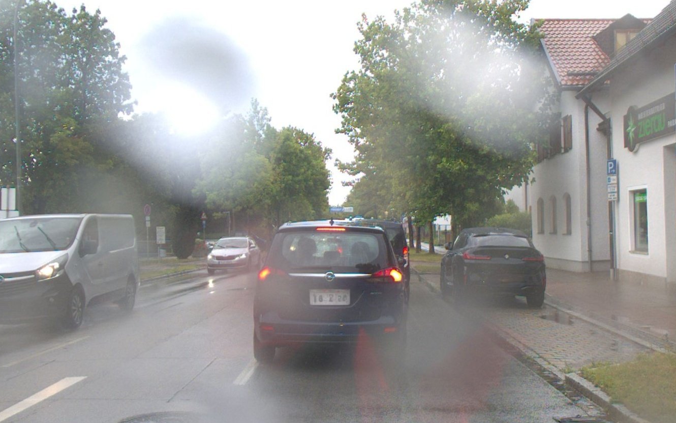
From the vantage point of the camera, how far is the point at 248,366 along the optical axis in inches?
353

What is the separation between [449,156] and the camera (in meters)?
29.1

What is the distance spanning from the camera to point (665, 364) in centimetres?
881

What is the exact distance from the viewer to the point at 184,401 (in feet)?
24.7

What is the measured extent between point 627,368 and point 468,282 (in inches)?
339

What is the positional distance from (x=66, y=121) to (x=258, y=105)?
26231 mm

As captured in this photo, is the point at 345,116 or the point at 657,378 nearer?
the point at 657,378

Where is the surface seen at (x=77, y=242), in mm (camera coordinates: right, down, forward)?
(-4911, 560, 15674)

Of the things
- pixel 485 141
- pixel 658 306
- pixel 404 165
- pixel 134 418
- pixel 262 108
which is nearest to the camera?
pixel 134 418

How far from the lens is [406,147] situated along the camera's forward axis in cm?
3032

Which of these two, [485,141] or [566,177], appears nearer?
[485,141]

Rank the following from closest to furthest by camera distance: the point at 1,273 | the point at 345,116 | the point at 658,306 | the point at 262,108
the point at 658,306 < the point at 1,273 < the point at 345,116 < the point at 262,108

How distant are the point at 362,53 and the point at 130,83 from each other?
9787mm

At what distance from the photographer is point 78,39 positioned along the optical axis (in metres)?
34.2

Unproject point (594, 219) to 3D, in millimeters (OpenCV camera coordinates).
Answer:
(8914, 275, 28210)

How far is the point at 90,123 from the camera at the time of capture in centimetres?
3291

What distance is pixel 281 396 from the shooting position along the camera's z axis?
28.7 feet

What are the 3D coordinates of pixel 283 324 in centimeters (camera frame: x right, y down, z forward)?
(-60, 117, 897)

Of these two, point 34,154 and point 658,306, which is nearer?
point 658,306

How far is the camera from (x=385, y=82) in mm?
29808

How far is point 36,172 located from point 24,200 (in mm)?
3390

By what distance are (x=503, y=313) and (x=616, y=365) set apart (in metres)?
7.14

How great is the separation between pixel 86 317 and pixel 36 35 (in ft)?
67.3
